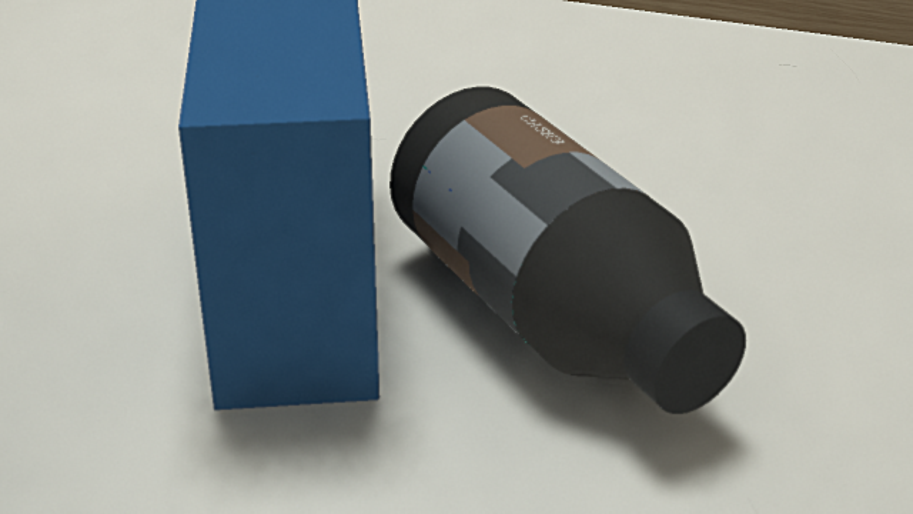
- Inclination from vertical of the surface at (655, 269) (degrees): 60°
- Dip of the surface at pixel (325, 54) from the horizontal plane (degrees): 0°
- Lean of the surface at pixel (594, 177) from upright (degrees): 81°
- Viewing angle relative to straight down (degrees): 56°
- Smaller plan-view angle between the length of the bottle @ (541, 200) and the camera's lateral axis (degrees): 59°
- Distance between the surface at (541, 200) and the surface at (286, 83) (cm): 7.7 centimetres
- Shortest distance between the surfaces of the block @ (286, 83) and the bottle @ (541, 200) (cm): 0.8 centimetres
